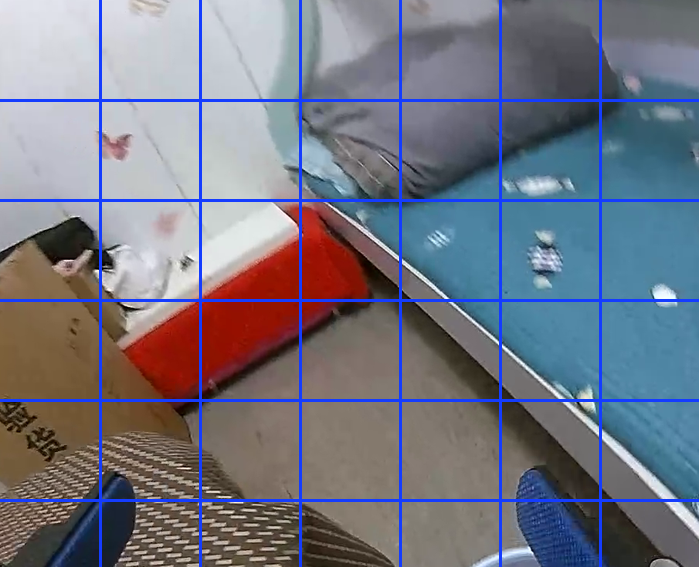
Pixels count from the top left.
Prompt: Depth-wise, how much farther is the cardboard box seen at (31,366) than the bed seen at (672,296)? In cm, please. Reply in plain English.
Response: by 29.3 cm

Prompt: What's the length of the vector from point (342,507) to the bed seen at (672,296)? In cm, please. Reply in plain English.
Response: approx 86.6 cm

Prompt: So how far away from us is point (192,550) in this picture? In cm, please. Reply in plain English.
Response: About 29.0 cm.

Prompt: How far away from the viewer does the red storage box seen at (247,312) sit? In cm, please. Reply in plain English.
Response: Approximately 148.0 cm.

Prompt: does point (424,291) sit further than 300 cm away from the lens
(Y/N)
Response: N.

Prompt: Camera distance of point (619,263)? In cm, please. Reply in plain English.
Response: Around 74.6 cm.

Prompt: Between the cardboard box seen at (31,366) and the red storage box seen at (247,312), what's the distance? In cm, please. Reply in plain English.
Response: roughly 70.3 cm

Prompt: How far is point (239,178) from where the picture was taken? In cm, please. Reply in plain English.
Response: Estimated at 167.3 cm.

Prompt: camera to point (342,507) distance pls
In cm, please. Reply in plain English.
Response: It's about 106.5 cm away.

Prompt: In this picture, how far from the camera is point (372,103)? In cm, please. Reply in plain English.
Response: Looks like 123.1 cm.

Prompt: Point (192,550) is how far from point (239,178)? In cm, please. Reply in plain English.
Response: roughly 152.4 cm

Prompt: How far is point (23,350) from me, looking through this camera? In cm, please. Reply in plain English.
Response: It's roughly 90.6 cm from the lens.

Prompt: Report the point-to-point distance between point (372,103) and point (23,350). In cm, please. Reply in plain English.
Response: My estimate is 107.9 cm.

